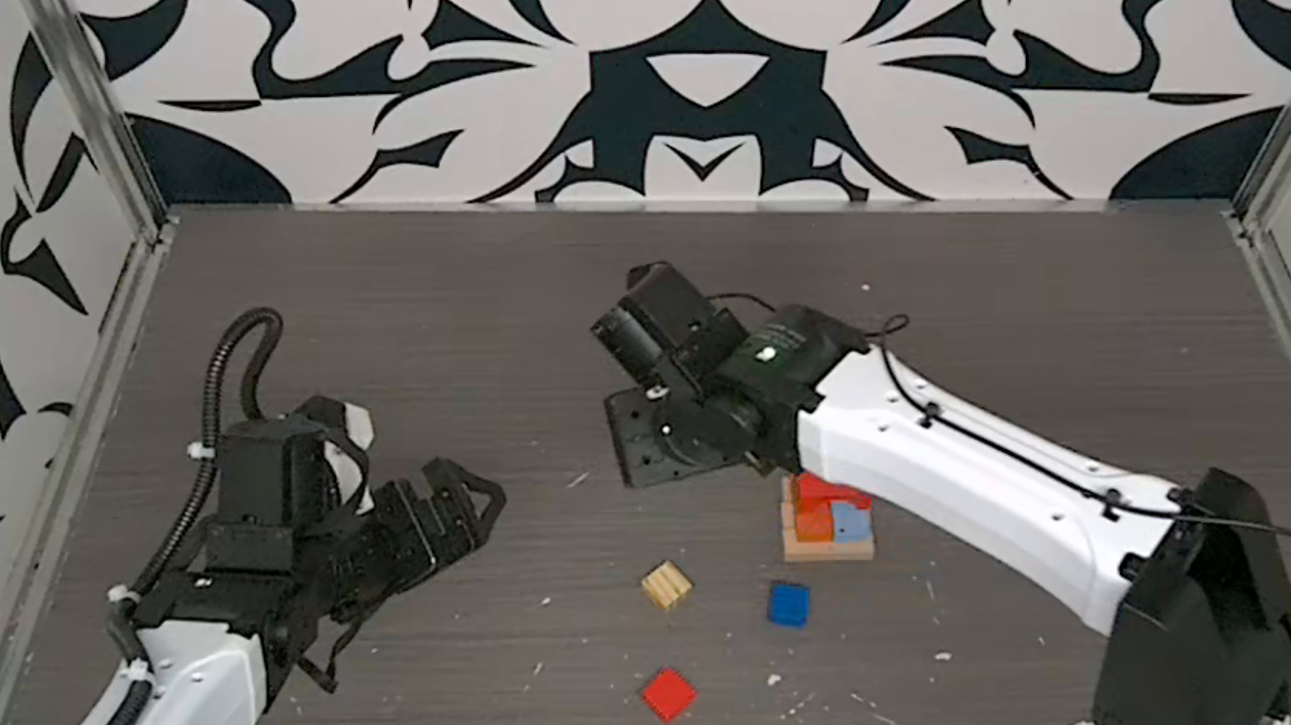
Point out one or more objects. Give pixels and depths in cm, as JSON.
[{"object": "dark blue cube block", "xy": [795, 605], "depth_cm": 94.9}, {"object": "aluminium corner frame post", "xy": [110, 113], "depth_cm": 116.7}, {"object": "ribbed natural wood square block", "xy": [665, 583], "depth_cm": 94.7}, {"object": "small red cube block", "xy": [668, 694], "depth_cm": 89.6}]
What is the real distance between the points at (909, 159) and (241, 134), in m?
0.699
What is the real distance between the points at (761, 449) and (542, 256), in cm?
66.5
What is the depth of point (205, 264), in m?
1.260
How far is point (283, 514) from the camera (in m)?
0.675
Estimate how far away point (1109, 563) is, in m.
0.509
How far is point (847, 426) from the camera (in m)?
0.586
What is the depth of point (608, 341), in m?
0.700
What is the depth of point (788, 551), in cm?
97.6
